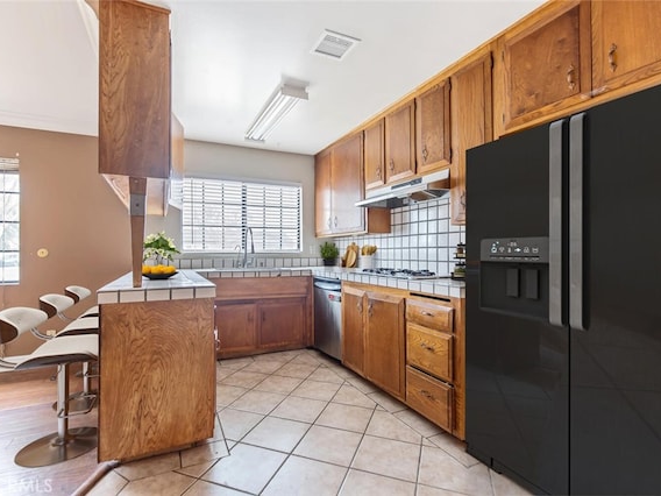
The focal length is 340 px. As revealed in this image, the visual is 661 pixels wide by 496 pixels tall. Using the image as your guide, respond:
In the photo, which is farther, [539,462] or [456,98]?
[456,98]

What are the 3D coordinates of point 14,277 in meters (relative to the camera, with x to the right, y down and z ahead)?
(-3.05, 0.29, 3.16)

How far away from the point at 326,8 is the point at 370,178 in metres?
1.71

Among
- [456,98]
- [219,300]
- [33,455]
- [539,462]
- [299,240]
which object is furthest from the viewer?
[299,240]

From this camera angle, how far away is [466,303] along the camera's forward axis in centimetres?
184

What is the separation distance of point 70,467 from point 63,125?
3.02 m

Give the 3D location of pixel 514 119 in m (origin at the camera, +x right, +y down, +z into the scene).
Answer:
(1.05, -0.74, 1.97)

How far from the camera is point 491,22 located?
1.93 metres

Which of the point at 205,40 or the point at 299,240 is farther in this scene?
the point at 299,240

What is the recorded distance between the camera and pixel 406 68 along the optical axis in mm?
2393

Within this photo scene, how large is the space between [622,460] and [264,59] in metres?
2.66

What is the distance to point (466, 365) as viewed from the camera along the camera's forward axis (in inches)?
72.1

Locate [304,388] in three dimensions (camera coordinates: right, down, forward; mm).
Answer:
(-218, 1143, 2756)

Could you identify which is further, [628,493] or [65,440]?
[65,440]

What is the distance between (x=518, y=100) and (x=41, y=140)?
13.5ft

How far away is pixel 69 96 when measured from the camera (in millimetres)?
2690

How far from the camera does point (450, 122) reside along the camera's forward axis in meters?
2.41

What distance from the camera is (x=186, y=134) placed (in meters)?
3.68

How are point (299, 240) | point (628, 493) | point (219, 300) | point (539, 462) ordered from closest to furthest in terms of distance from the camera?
1. point (628, 493)
2. point (539, 462)
3. point (219, 300)
4. point (299, 240)

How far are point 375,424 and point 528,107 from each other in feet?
6.85

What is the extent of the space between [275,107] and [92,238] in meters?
2.33

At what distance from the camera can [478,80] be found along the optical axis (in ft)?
7.19

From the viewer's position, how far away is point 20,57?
7.06ft
